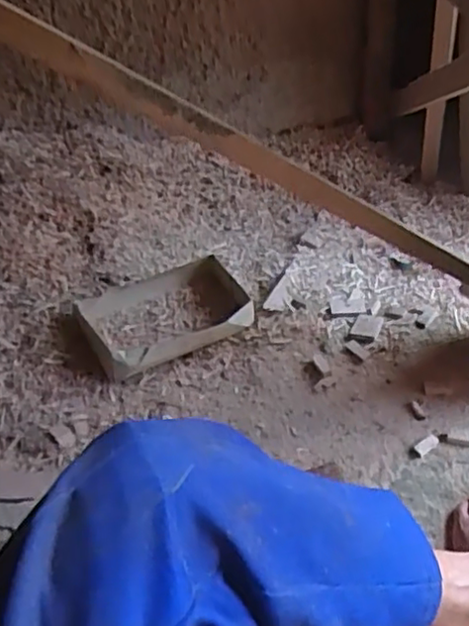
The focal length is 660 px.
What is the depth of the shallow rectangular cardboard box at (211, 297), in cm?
96.5
